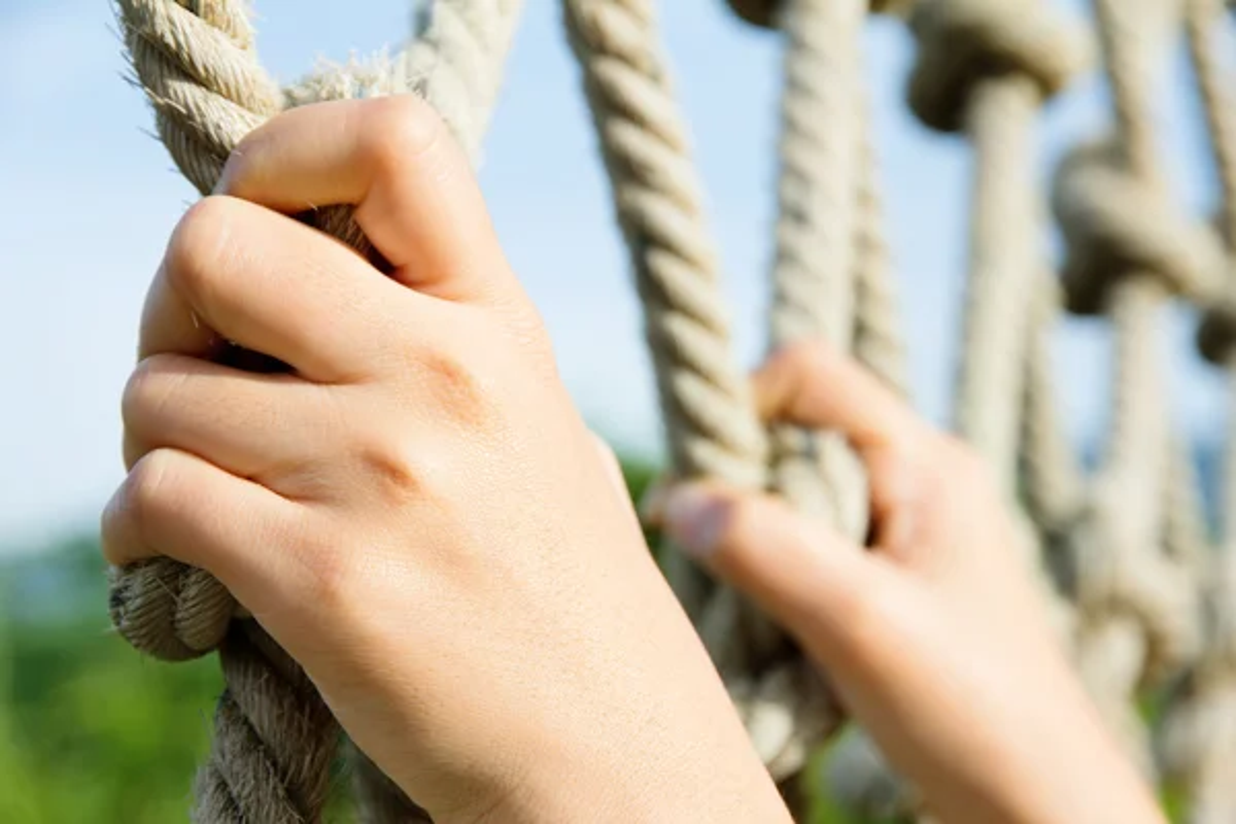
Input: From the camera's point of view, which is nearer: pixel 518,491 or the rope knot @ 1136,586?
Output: Pixel 518,491, by the look of it.
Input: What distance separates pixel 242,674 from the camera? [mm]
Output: Around 591mm.
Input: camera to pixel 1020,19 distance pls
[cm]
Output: I'd say 102.1cm.
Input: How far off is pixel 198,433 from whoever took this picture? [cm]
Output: 54.6cm or so.
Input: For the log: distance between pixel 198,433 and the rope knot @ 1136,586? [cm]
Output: Estimated: 60.2cm.
